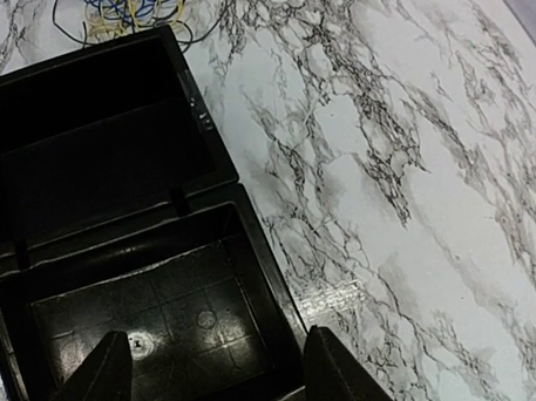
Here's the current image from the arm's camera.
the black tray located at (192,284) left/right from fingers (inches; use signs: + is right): -0.6
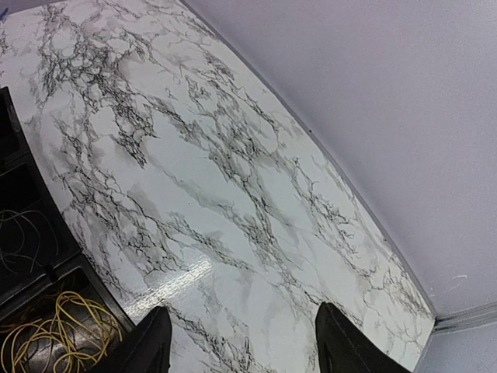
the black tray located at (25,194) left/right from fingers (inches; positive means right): -9.9
